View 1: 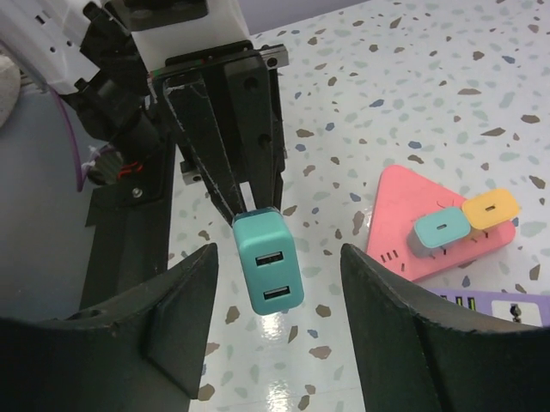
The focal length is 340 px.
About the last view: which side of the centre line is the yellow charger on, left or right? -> right
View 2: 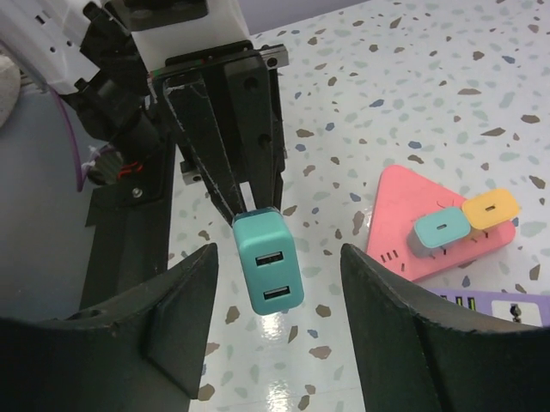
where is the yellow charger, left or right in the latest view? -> right
